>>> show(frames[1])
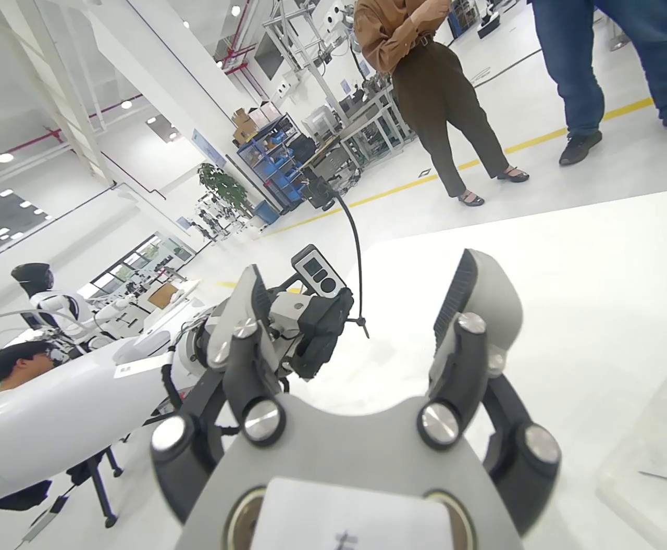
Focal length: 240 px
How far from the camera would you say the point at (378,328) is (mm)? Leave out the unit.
404
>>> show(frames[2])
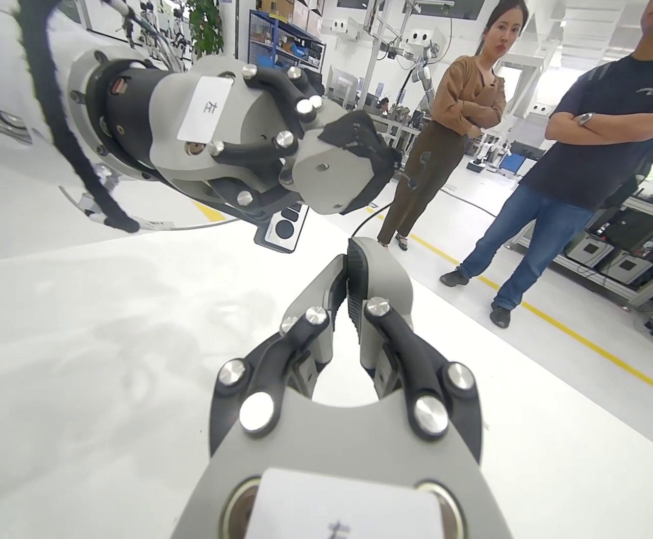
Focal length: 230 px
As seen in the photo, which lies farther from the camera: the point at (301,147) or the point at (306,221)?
point at (306,221)
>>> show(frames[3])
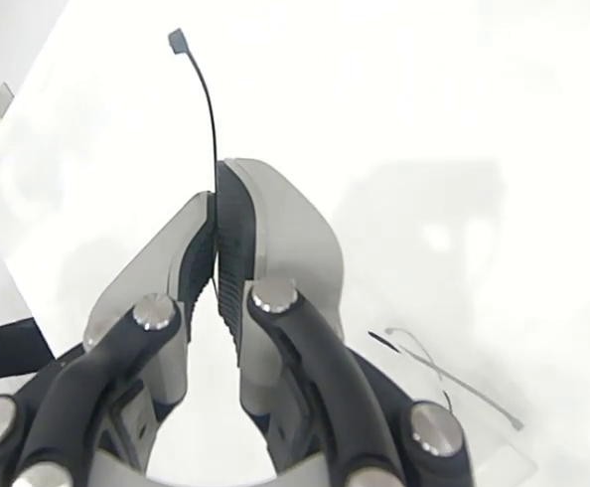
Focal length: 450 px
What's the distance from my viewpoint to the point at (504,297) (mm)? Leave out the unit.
281
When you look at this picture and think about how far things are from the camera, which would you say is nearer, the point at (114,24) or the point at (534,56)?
point at (534,56)
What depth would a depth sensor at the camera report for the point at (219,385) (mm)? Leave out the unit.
355
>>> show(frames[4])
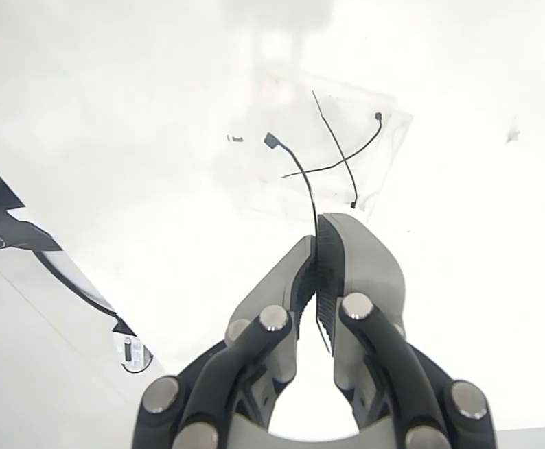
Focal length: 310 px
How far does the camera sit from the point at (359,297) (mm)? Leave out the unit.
86
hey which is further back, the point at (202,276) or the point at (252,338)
point at (202,276)
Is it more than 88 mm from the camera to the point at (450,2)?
Yep
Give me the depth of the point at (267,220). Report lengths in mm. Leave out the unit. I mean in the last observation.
277
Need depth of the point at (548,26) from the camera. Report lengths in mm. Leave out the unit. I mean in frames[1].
1063
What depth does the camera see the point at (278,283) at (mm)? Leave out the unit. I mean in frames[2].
364
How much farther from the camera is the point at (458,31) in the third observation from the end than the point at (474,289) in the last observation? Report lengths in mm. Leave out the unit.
3376
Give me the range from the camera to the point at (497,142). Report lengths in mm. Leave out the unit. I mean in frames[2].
5296
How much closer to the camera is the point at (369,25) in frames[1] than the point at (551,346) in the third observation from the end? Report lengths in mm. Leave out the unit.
357
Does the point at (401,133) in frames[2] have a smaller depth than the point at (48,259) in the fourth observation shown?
Nope
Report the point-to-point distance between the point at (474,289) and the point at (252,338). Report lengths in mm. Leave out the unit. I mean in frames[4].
293
